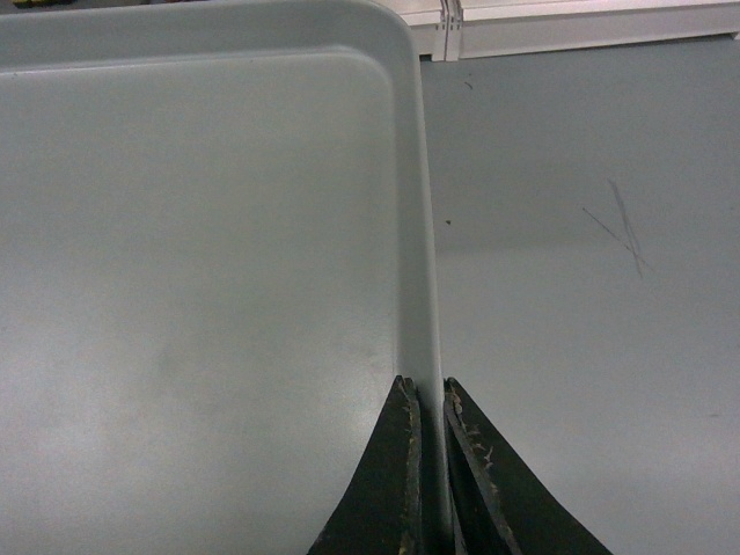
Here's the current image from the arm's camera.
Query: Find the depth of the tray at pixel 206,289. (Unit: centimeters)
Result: 12.2 centimeters
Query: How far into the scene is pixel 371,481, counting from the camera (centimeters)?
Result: 6.7 centimeters
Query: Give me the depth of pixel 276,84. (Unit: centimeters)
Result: 15.5 centimeters
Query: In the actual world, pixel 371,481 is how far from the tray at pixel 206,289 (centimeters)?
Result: 7.5 centimeters
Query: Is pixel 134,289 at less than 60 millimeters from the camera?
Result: nope
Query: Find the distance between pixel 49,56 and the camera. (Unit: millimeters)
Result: 162 millimeters
